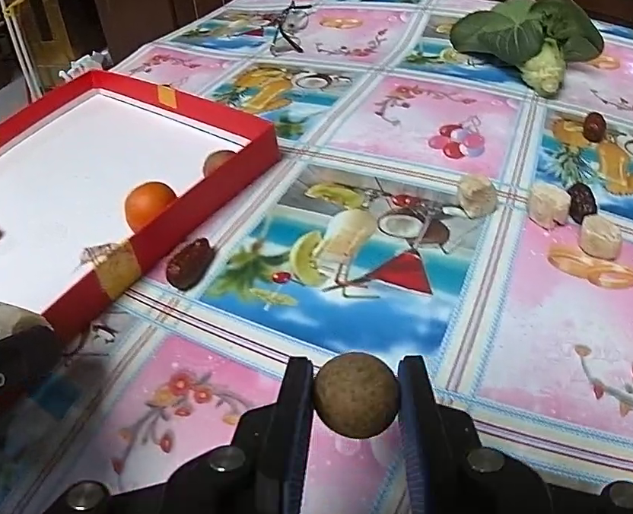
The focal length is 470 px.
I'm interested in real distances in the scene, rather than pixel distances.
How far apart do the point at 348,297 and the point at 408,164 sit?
0.366 feet

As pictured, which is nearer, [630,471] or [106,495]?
[106,495]

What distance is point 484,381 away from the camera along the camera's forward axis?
181 millimetres

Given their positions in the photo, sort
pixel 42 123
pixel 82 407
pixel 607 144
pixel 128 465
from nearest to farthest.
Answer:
1. pixel 128 465
2. pixel 82 407
3. pixel 607 144
4. pixel 42 123

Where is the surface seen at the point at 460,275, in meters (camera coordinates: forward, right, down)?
(0.222, 0.070, 0.009)

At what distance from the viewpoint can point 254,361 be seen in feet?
0.661

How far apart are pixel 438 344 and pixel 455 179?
11.9 cm

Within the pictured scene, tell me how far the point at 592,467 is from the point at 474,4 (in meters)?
0.492

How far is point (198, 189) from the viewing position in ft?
0.833

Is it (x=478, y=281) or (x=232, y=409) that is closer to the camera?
(x=232, y=409)

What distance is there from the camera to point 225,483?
6.9 cm

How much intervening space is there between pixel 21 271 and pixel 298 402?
236 millimetres

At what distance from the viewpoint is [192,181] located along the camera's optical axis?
29.3 cm

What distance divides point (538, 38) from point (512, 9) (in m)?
0.054

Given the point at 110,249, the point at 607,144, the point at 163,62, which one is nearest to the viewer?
the point at 110,249

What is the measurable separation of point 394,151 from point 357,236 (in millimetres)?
84

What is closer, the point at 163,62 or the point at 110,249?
the point at 110,249

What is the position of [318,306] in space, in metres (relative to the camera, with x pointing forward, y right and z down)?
(0.219, 0.001, 0.023)

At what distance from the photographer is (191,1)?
130.2cm

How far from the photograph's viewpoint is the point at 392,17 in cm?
46.8

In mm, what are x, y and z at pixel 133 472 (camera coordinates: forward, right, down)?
(167, -76, 88)

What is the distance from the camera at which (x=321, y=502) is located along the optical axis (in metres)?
0.154

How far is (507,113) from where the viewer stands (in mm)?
326
